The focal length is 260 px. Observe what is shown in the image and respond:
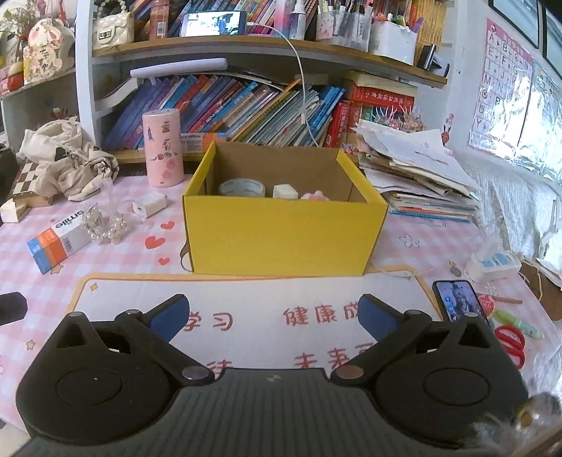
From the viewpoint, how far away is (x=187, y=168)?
24.91 inches

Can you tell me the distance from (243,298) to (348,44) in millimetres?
556

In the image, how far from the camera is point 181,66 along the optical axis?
0.447m

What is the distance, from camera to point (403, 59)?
0.475 meters

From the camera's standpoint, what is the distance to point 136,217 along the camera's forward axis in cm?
43.8

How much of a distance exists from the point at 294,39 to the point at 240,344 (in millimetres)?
587

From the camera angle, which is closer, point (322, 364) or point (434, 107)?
point (322, 364)

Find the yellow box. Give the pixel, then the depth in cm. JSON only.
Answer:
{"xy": [285, 229], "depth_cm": 30.3}

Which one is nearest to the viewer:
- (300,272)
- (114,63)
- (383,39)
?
(300,272)

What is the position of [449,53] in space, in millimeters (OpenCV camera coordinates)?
(489, -494, 461)

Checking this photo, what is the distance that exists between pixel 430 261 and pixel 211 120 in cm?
58.7

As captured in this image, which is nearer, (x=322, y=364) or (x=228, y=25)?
(x=322, y=364)

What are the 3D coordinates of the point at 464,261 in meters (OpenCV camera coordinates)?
(0.375, 0.052, 0.406)

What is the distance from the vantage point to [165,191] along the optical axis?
1.710 feet

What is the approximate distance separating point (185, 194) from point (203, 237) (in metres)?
0.056

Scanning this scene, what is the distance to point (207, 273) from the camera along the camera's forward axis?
34.1cm

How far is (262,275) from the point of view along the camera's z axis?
345mm

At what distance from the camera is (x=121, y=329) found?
75 millimetres
